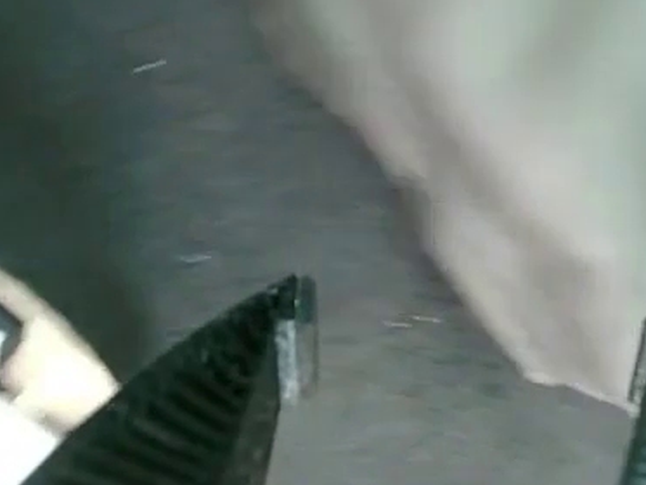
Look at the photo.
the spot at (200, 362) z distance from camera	110 mm
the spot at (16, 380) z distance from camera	211 mm
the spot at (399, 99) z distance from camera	148 mm
